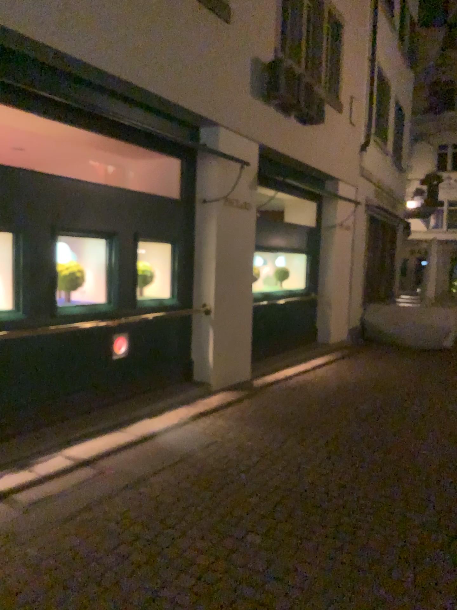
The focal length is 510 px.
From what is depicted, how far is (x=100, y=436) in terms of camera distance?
4312 mm

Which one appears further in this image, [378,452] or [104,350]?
[104,350]

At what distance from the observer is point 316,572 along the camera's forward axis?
2701 millimetres

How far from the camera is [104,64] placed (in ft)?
14.0

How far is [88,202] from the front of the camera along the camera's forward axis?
466 cm

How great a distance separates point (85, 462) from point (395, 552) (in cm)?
220

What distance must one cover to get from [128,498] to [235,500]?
71 cm

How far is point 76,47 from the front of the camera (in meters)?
4.00

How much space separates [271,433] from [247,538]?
5.90 ft

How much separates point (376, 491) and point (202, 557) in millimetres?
1513

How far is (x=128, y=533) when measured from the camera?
2.95m

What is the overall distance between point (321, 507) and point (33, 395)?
248 centimetres

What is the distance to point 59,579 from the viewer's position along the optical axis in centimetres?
252

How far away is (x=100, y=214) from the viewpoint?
479 cm

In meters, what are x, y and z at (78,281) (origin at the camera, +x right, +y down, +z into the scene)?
(-1.34, -0.15, 4.64)

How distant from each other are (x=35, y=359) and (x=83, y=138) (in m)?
2.02

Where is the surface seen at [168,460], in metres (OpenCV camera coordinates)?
(-0.46, 1.25, 4.00)

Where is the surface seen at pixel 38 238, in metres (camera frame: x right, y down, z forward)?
(-1.56, -0.49, 4.23)

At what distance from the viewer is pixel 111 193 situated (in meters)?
4.93
